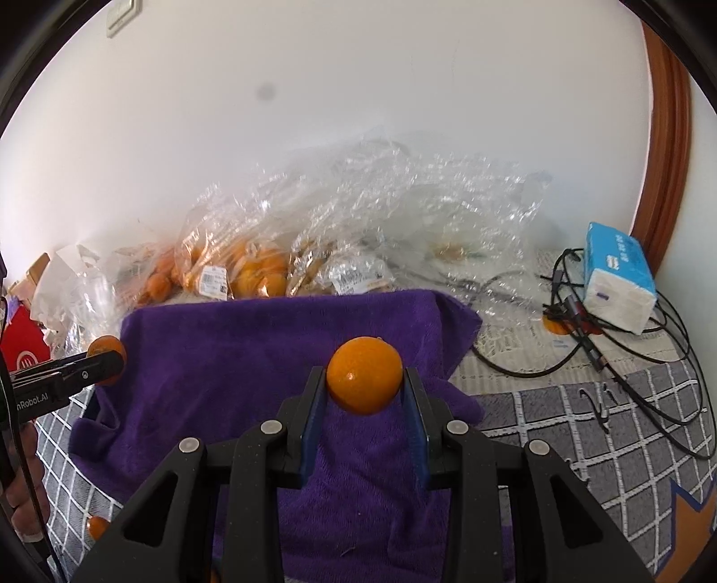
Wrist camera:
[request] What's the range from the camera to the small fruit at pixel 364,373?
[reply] 0.102 m from the camera.
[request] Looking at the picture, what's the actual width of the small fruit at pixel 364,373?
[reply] That'd be about 0.029 m.
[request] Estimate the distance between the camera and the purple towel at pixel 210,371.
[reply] 0.224 m, roughly.
